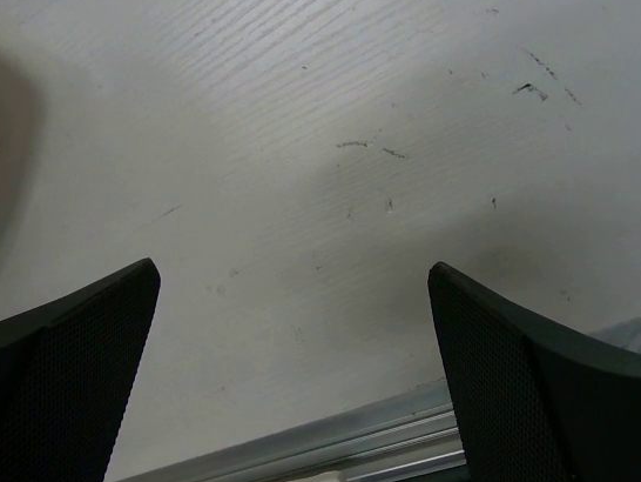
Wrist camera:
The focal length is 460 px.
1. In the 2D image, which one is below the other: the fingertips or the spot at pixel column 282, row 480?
the spot at pixel column 282, row 480
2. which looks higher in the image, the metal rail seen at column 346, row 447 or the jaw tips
the jaw tips
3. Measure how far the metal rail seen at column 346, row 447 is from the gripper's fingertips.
190 millimetres
